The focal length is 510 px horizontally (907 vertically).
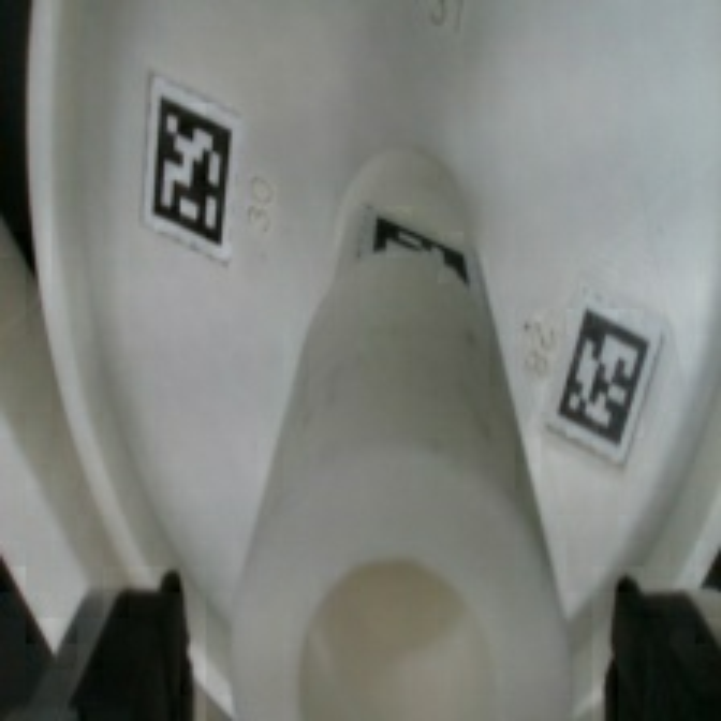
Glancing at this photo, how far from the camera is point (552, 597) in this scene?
0.198 ft

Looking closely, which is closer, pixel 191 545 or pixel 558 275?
pixel 558 275

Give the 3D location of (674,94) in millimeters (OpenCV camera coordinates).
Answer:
(82, -39, 136)

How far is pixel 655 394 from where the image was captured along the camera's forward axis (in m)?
0.154

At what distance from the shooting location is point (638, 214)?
0.469ft

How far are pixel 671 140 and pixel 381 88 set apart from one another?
0.079 meters

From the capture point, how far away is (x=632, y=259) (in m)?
0.146

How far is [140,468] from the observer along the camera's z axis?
6.58 inches

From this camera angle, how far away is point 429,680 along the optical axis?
0.237 ft

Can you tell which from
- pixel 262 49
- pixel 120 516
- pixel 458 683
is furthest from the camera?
pixel 120 516

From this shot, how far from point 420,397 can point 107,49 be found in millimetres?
120

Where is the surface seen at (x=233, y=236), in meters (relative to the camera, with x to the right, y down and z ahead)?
(-0.039, -0.020, 0.151)

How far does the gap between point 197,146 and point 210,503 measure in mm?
67

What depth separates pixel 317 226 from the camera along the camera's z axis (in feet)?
0.488

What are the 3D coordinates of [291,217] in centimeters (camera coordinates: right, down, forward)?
(-2.2, -2.3, 14.9)

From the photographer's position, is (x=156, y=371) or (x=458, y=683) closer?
(x=458, y=683)

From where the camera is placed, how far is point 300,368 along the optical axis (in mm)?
87

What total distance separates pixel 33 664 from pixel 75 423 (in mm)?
78

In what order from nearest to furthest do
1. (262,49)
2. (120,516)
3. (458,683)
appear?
(458,683) → (262,49) → (120,516)

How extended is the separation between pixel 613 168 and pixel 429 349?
9.7 centimetres

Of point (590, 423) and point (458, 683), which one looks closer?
point (458, 683)

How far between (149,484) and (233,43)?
3.36 inches

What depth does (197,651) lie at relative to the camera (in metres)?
0.169
